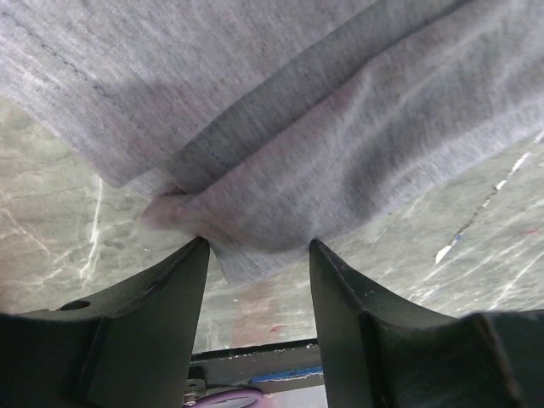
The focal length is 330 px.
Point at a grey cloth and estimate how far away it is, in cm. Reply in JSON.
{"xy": [284, 121], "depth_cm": 10.9}
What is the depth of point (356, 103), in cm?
10.2
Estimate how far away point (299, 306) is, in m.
0.22
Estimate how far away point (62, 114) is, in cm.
8.8
